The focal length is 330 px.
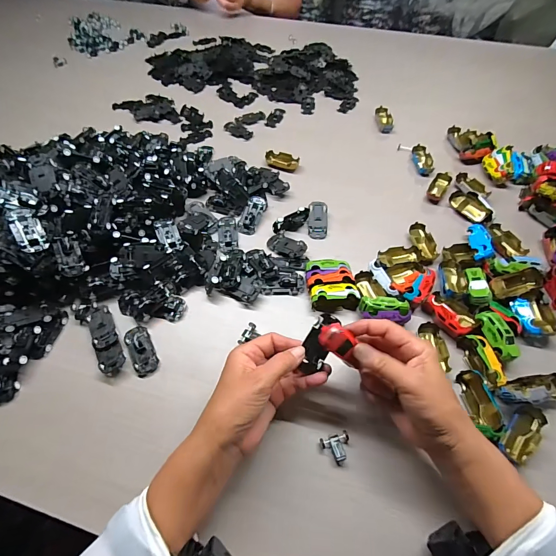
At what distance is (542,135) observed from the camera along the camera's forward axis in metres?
0.630

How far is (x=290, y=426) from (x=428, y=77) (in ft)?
2.775

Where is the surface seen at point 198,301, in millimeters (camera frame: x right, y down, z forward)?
(-112, 34, 461)

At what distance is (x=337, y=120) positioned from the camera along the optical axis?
69.7 cm

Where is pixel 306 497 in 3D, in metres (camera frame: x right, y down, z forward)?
(0.030, 0.229, 0.341)

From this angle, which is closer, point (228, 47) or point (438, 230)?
point (438, 230)

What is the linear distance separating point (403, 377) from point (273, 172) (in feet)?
1.377

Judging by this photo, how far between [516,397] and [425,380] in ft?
0.477

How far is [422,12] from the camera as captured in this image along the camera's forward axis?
1.737 metres

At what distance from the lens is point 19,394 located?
0.396 m

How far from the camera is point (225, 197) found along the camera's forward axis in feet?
1.817

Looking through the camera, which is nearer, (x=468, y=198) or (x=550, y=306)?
(x=550, y=306)

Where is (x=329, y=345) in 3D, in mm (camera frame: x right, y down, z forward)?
(50, 65, 316)

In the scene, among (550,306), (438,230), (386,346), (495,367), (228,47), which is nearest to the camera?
(386,346)

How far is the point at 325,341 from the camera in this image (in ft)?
1.029

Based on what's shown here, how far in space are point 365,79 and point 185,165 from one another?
512 mm

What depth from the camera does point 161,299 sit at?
44.0 cm

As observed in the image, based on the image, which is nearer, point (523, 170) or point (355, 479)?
point (355, 479)

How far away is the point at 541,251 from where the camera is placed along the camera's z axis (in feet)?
1.665

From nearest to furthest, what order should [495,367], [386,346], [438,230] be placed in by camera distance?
[386,346] < [495,367] < [438,230]

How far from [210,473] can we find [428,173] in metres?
0.581

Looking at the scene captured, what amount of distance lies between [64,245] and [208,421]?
311mm

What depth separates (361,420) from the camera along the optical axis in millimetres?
374
